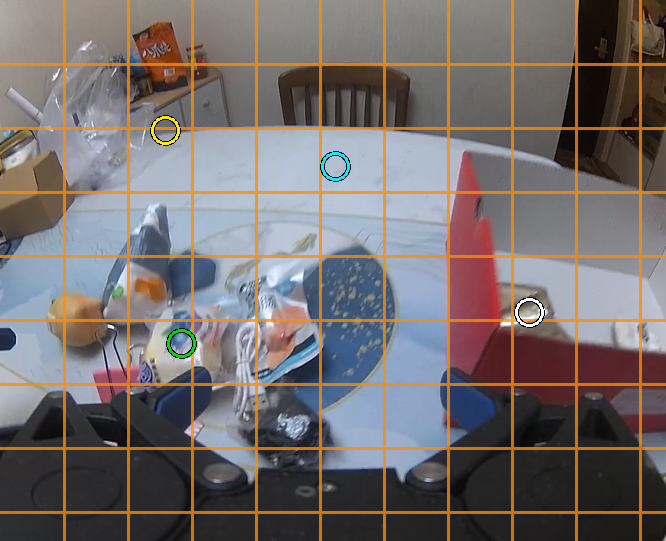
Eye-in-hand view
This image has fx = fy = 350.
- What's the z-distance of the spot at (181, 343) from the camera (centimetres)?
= 22.5
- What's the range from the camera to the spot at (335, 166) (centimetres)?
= 51.2
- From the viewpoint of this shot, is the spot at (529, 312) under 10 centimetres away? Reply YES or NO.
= NO.
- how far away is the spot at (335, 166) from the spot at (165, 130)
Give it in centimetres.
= 70.2
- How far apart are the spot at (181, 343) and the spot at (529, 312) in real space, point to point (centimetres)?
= 25.1
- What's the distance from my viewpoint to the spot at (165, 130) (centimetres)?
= 92.2
